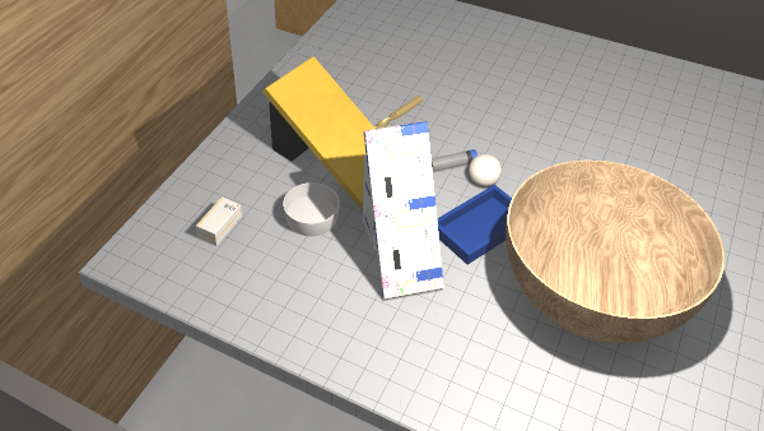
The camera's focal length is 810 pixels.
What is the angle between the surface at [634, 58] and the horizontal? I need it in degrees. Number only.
0

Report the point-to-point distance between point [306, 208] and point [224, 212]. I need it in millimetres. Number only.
105

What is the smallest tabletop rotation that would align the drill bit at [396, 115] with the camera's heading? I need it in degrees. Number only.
41

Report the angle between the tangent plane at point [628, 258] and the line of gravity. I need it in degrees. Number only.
47

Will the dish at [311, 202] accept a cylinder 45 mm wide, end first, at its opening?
Yes.

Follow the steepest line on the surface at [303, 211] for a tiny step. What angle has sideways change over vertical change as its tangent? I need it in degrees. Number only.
90

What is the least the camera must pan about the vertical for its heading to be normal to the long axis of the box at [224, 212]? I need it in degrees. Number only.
64

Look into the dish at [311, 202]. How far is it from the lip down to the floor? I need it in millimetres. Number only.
20

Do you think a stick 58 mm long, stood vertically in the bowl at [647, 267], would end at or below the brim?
Yes.

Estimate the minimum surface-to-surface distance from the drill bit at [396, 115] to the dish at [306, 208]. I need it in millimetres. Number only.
126

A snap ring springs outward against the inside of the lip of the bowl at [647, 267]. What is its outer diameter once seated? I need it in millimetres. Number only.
219

